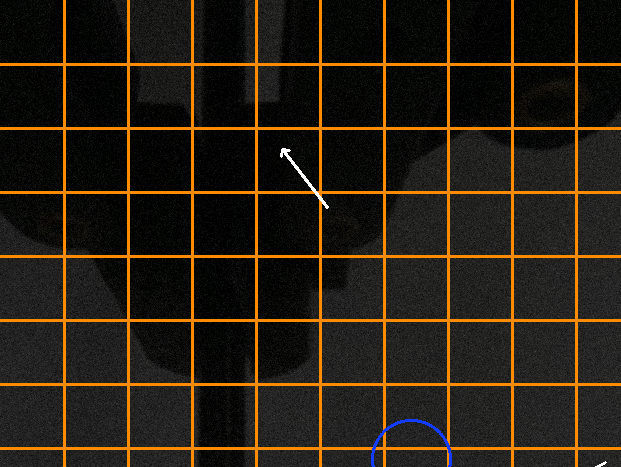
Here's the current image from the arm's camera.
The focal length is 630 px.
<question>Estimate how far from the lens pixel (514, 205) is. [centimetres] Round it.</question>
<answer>17 cm</answer>
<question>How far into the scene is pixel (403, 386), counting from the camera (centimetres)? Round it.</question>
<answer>17 cm</answer>
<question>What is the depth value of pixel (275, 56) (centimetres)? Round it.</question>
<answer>14 cm</answer>
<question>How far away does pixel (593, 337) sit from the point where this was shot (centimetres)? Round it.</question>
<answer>18 cm</answer>
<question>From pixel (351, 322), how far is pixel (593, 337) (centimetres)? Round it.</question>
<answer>7 cm</answer>
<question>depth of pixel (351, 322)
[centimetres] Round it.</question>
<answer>16 cm</answer>
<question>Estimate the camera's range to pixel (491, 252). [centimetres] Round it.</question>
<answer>17 cm</answer>
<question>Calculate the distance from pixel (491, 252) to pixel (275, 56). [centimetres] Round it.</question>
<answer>7 cm</answer>
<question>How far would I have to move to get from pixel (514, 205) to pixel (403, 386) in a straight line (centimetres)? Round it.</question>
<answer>6 cm</answer>
